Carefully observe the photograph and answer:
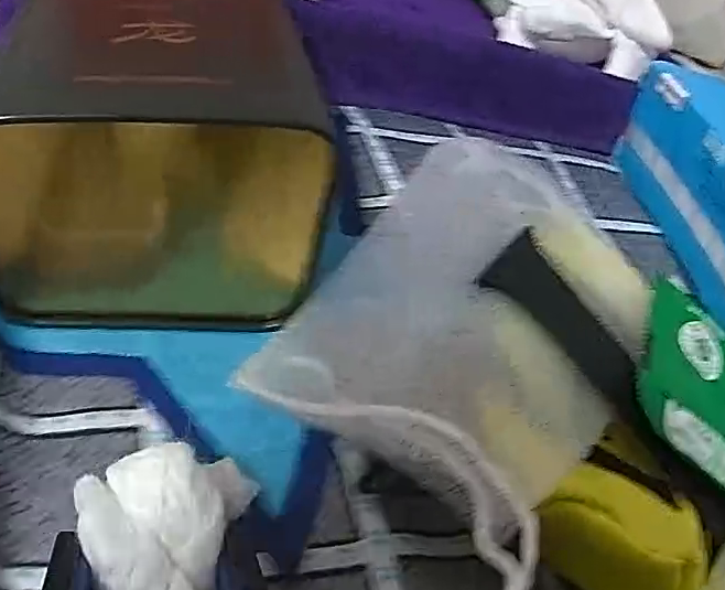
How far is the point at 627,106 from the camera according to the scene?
281 millimetres

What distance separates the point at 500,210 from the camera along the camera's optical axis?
178 mm

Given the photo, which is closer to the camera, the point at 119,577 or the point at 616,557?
the point at 119,577

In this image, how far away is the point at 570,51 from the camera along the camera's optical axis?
1.135ft

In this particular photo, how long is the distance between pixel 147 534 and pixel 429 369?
2.59 inches

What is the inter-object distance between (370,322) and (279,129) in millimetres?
48

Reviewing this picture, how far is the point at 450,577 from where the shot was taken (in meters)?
0.13

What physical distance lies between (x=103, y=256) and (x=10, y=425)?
0.145 feet

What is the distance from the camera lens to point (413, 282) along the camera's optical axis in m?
0.16

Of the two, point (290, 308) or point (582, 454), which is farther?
point (290, 308)

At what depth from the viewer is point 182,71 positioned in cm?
13.8

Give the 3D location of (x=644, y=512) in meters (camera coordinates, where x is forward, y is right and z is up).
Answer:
(0.131, 0.063, -0.042)

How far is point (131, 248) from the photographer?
0.15 metres

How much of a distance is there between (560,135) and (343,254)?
141 mm

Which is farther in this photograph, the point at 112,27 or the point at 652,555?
the point at 112,27

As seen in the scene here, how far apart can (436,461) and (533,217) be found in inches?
3.37

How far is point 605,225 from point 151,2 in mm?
182

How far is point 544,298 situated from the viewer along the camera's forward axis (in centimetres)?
16.1

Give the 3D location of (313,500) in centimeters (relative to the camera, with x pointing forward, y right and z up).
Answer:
(13.9, -0.9, -4.3)

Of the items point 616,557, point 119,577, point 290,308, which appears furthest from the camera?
point 290,308

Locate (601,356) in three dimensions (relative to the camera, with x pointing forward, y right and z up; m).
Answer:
(0.157, 0.059, -0.013)

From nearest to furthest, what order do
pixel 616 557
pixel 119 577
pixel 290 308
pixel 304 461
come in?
pixel 119 577 → pixel 616 557 → pixel 304 461 → pixel 290 308

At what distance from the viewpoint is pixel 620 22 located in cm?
34.3
